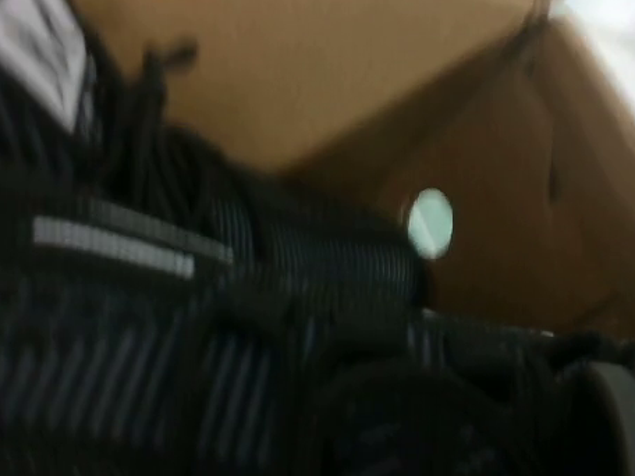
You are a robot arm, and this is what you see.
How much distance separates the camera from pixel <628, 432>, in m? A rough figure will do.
0.09 metres.
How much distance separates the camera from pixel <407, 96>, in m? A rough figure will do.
0.32 metres.
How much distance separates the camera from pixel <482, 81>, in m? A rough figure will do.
0.32 metres.
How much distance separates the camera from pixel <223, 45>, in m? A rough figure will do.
0.26 metres.
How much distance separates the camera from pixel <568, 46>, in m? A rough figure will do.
0.30 metres.
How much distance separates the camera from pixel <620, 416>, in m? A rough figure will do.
0.10 metres.
